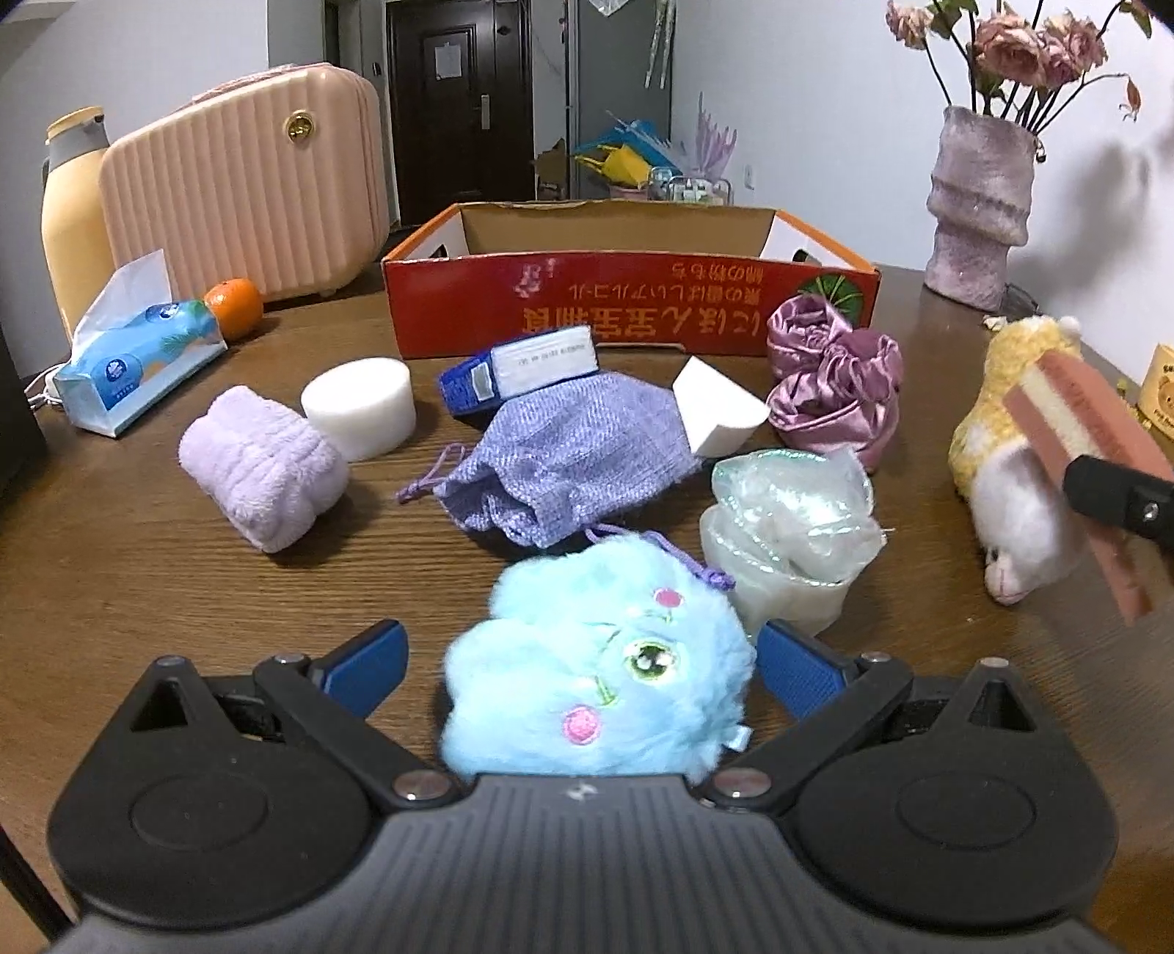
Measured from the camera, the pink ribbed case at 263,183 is 0.38 metres away.
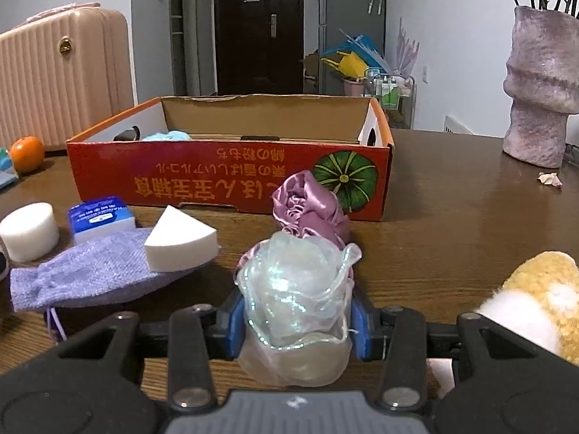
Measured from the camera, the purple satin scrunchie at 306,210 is 0.23 metres away.
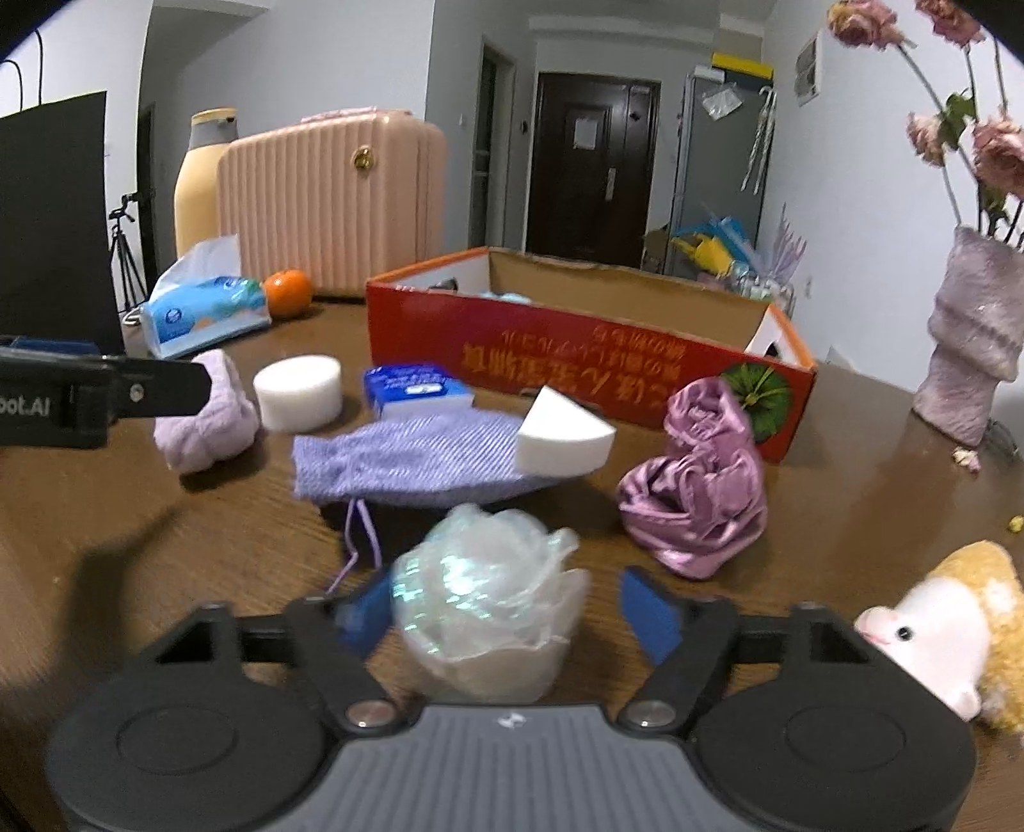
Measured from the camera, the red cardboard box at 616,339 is 0.29 metres away.
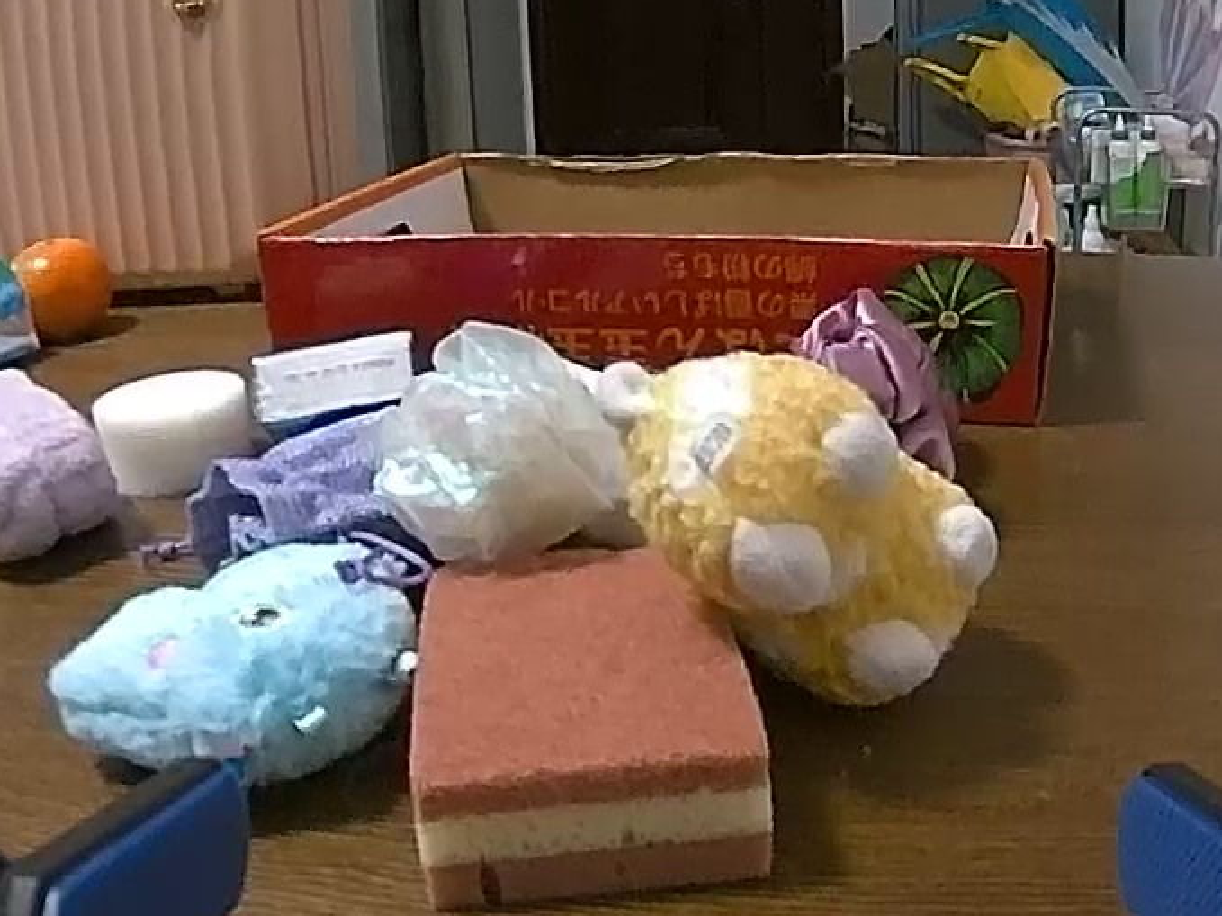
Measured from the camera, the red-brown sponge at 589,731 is 0.26 metres away.
